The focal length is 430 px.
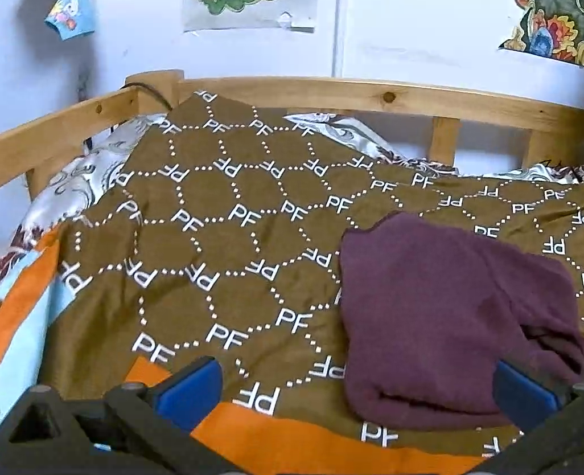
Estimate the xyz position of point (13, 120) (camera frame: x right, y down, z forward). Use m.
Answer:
(-0.718, -0.298, 0.873)

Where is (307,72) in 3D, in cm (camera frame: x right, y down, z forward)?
(2.2, -31.2, 76.0)

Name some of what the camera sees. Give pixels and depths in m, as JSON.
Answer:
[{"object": "small garment", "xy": [445, 319], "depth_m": 0.325}, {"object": "brown bedspread", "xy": [217, 228], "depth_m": 0.472}]

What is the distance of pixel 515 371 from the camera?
0.367 ft

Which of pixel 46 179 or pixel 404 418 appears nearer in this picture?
pixel 404 418

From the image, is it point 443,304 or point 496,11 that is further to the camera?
point 496,11

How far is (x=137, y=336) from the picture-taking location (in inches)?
12.84

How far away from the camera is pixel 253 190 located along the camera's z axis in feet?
1.727

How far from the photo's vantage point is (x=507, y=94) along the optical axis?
0.668 metres

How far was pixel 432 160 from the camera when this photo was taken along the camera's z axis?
736mm

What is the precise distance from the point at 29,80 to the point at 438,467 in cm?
108.0

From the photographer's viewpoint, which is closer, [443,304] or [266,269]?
[443,304]

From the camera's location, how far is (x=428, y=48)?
705 millimetres

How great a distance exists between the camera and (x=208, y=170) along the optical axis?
513 millimetres

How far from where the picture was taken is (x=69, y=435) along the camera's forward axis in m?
0.069

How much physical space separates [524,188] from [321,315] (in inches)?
14.97

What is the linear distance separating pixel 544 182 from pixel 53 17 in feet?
2.810

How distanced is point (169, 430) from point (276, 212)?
45.2 centimetres
